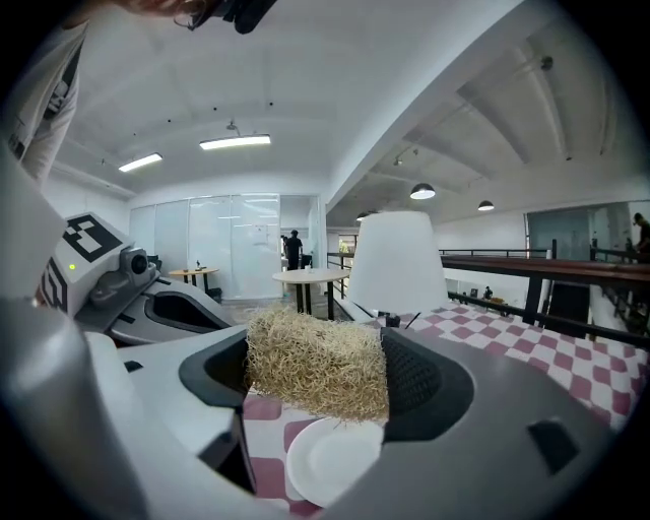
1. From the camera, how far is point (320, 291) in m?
About 3.76 m
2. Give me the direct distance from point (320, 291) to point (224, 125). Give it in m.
About 4.23 m
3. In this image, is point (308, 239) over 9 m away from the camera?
No
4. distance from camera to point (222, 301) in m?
About 3.06 m
